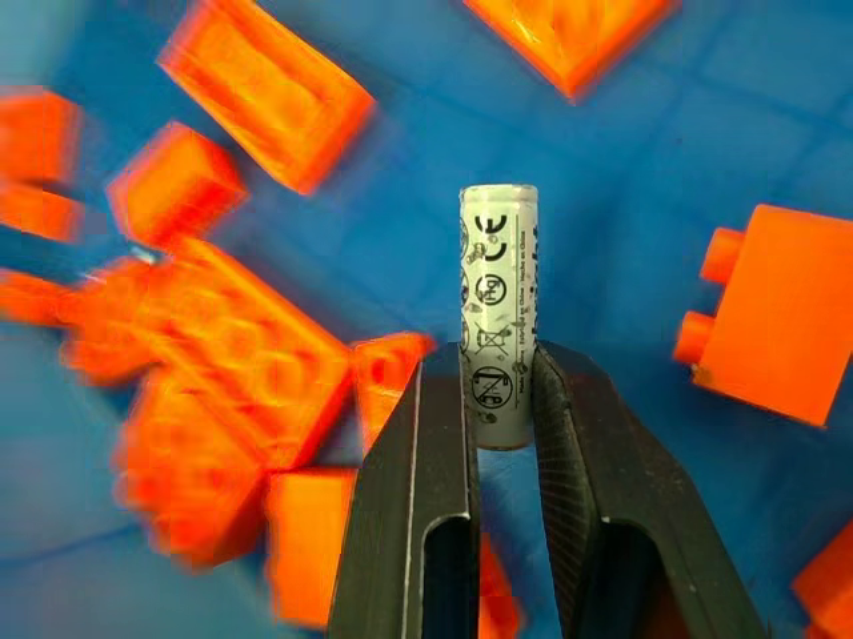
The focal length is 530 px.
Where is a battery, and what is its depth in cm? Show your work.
Pixel: (499, 213)
Opposite edges: (499, 185), (499, 449)
Apparent size = 449 − 185 = 264 px
Real size ≈ 4.6 cm
Distance from the camera = focal length × real size ÷ apparent size = 530 × 4.6 ÷ 264 = 9.2 cm
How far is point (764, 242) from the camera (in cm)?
8.9
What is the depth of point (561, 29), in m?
0.114
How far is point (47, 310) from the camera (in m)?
0.176
